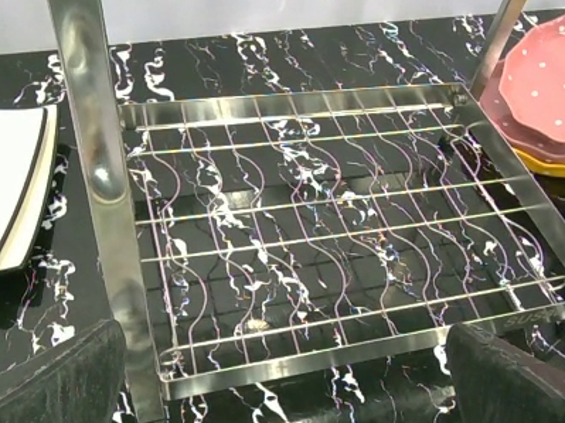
depth of the spot at (500,112)
63.8 cm
camera to the spot at (503,324) distance pls
47.0 cm
Looking at this photo, what's the depth of the spot at (220,84)?
68.6 cm
Looking at this photo, what's the depth of the spot at (540,330)?
48.9 cm
How distant is the spot at (400,360) from the spot at (503,324)?
9.9 cm
Is it the spot at (551,391) or the spot at (400,360) that's farther from the camera?
the spot at (400,360)
